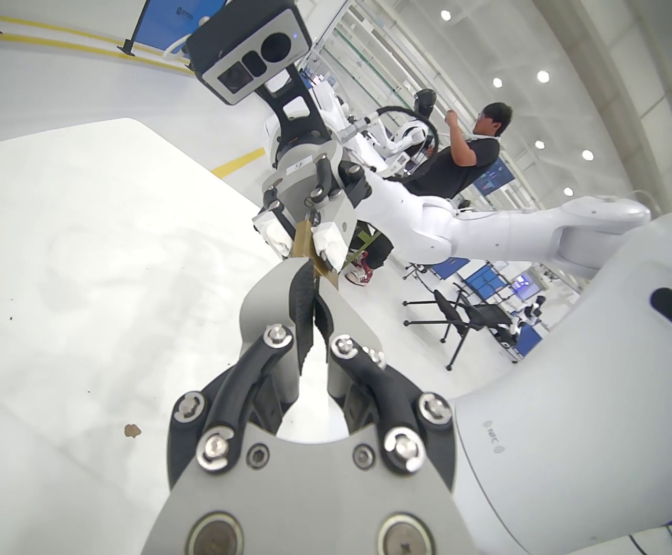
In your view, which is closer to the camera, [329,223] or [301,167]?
[329,223]

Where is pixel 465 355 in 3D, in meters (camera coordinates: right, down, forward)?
(1.999, 1.010, 3.332)

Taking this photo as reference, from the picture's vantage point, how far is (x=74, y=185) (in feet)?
1.10

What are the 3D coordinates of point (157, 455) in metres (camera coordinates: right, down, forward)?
(-0.147, 0.161, 0.219)

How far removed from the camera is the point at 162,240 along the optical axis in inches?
15.19

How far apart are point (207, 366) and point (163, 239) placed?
0.708ft

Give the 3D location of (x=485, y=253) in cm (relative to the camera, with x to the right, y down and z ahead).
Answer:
(28.7, -4.6, 42.0)

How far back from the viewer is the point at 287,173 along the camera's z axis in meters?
0.20

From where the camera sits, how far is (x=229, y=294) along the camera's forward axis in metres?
0.41

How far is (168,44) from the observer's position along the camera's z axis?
8.802ft

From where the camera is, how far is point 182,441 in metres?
0.07

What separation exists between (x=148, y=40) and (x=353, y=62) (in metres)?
3.79

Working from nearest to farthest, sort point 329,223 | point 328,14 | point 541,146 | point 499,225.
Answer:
point 329,223, point 499,225, point 328,14, point 541,146

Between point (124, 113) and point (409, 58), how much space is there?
16.277 feet

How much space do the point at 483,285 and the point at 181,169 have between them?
17.598 feet

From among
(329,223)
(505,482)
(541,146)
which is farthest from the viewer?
(541,146)

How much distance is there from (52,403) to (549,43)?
212.19 inches

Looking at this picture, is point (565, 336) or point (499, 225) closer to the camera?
point (565, 336)

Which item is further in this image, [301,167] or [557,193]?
[557,193]

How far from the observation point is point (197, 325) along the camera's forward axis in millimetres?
335

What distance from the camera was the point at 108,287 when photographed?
28.6cm

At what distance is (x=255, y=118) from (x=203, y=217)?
4469mm

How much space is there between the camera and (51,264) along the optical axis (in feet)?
0.84
